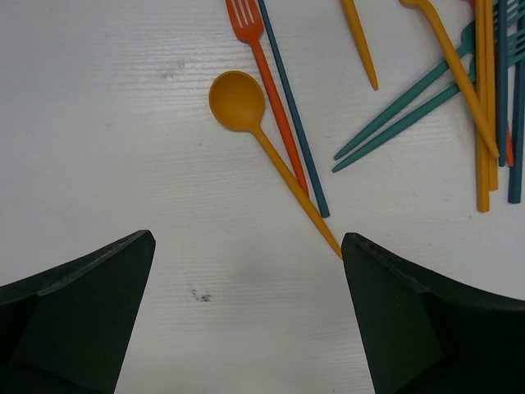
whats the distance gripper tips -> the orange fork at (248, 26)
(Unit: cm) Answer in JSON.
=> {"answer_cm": 17.5}
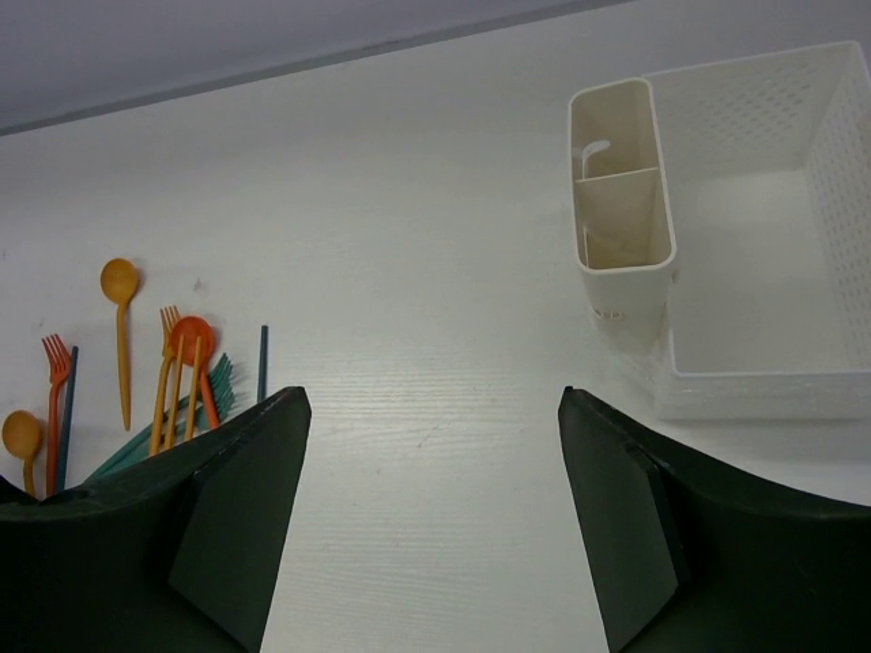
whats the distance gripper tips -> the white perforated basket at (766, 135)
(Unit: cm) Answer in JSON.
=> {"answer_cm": 35.0}
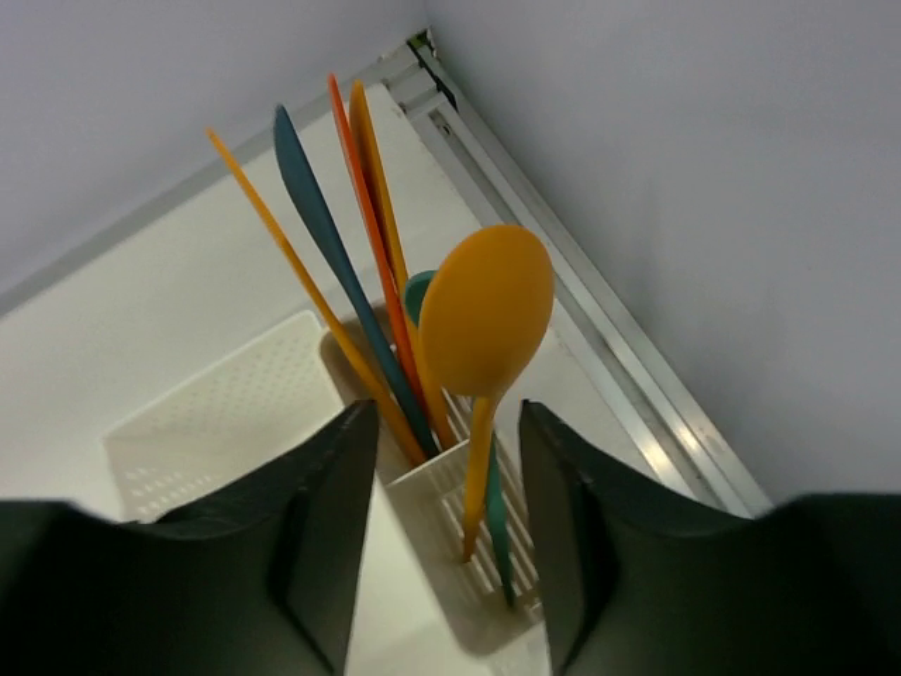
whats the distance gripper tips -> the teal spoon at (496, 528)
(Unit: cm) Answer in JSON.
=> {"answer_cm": 6.7}
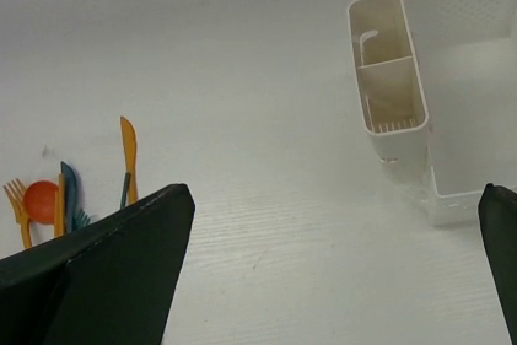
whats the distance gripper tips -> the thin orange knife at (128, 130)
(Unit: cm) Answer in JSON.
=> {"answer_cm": 43.1}
